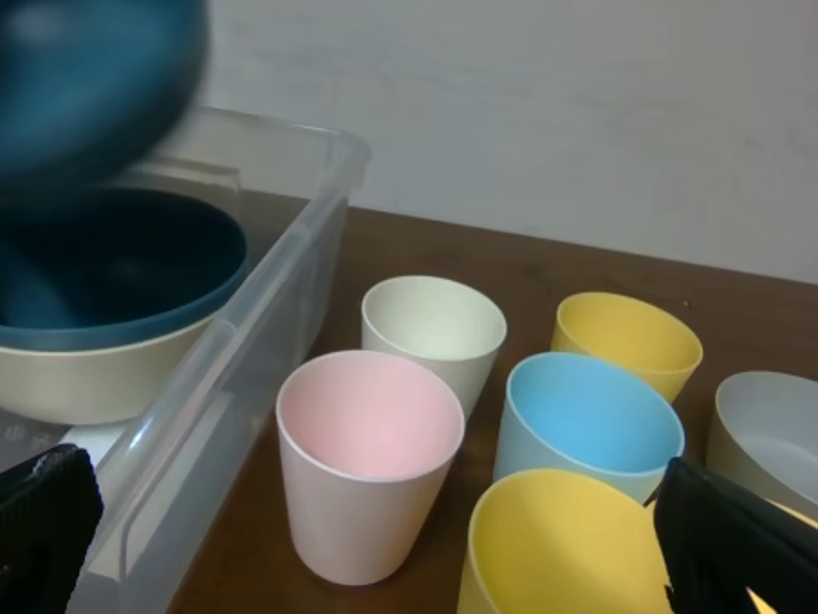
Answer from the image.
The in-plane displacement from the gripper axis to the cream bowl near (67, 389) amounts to 14.2 cm to the left and 8.6 cm down.
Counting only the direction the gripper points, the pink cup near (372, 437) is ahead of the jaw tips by 15.8 cm.
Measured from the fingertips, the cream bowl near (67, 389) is 22.8 cm away.
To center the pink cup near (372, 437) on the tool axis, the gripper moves 0.1 cm to the right and 11.5 cm down.
